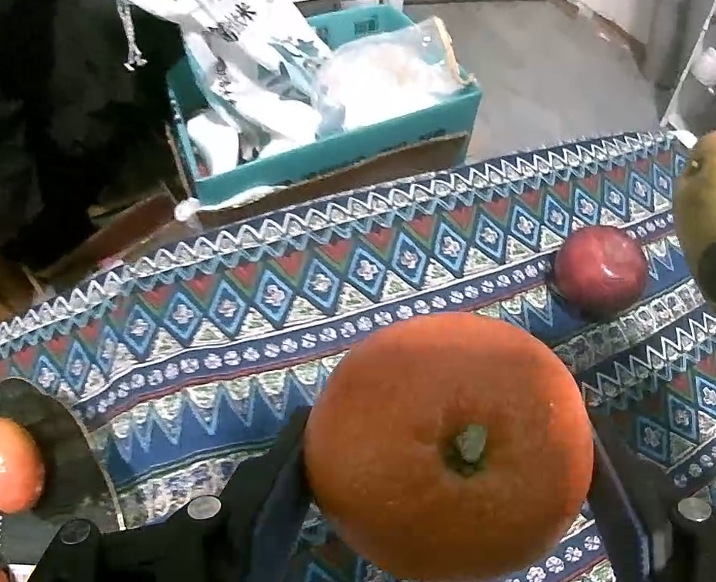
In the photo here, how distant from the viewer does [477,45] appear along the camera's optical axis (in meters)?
1.30

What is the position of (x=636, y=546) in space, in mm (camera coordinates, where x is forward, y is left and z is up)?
(61, -45, -44)

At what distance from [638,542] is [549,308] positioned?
12.25 inches

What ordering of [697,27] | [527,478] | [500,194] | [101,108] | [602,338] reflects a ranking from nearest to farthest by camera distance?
[527,478], [602,338], [500,194], [101,108], [697,27]

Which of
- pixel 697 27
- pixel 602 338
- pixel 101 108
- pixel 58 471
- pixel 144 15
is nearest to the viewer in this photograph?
pixel 58 471

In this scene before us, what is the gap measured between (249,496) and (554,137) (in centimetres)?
115.9

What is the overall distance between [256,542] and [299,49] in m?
0.58

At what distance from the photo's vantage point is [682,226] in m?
0.12

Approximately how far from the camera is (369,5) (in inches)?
26.04

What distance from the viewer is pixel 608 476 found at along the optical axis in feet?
0.26

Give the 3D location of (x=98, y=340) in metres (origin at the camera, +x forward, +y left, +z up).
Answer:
(0.333, 0.207, -0.038)

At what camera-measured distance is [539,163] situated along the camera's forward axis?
1.336 feet

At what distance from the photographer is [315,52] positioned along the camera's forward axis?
562 millimetres

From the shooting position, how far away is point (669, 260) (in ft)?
1.21

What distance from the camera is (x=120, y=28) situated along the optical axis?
441 mm

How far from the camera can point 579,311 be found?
1.146 ft

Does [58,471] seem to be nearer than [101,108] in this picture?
Yes

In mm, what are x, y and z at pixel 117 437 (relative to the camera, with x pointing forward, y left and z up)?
(287, 171, -98)

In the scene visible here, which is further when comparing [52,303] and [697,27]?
[697,27]

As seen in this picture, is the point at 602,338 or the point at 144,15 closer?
the point at 602,338

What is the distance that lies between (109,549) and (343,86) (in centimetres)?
52.7

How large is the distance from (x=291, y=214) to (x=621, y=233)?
26.0cm

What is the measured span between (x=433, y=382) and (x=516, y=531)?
0.03 meters
